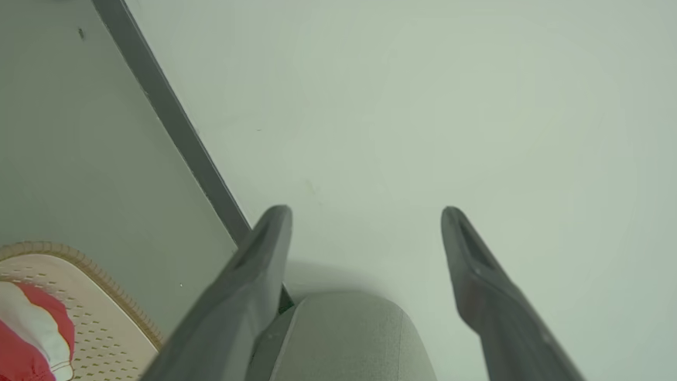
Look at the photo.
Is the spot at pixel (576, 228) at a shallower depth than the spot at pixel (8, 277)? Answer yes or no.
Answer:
no
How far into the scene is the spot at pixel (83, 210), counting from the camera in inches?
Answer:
21.4
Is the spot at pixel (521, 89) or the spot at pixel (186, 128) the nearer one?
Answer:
spot at pixel (521, 89)
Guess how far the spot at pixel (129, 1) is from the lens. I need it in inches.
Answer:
22.4
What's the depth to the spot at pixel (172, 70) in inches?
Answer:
24.0
